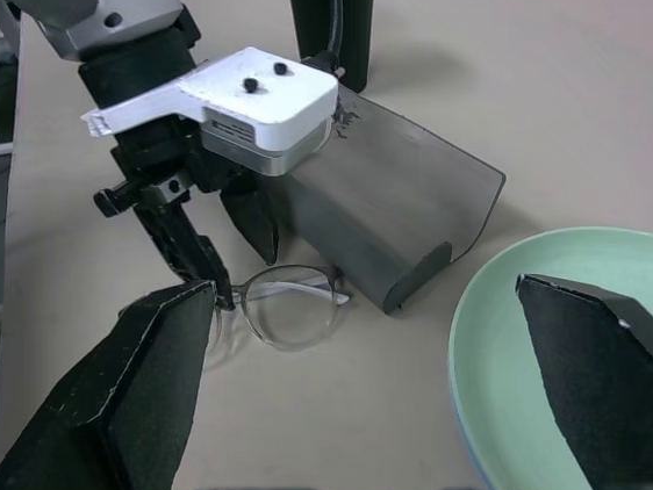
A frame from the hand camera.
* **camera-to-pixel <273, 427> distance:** 0.231 metres
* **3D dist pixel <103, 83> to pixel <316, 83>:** 0.092 metres
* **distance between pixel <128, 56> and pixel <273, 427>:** 0.187 metres
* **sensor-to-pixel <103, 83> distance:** 0.192 metres
